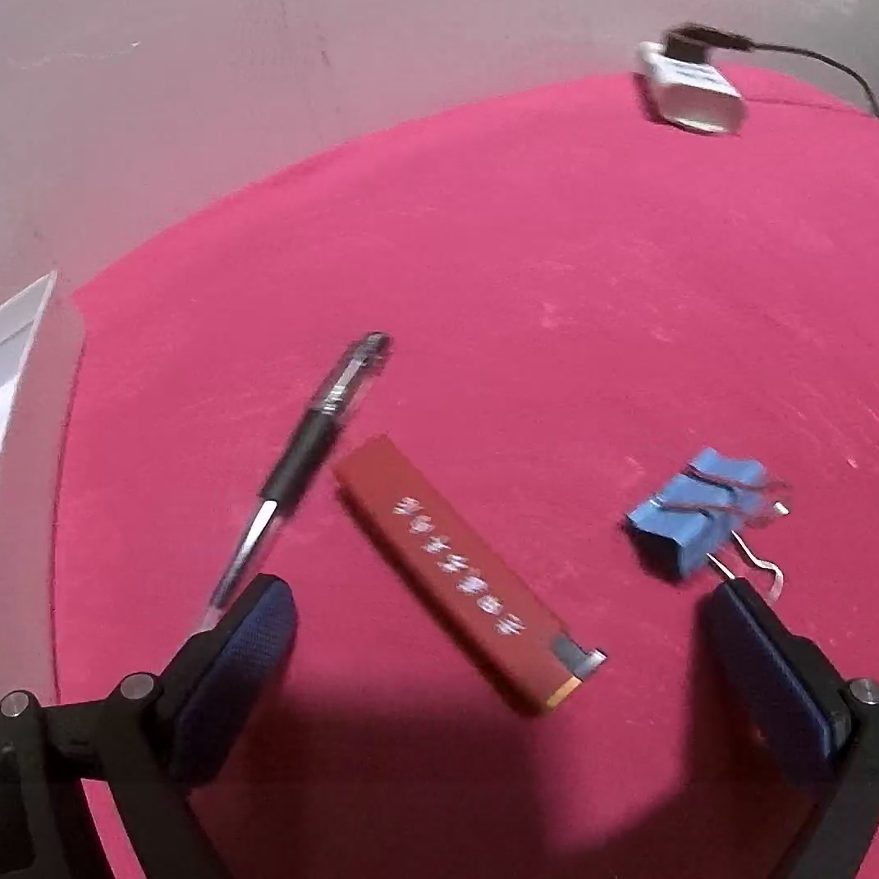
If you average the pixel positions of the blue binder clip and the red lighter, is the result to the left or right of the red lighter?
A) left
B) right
B
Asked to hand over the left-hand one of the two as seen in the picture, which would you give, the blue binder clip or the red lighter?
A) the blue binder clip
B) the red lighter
B
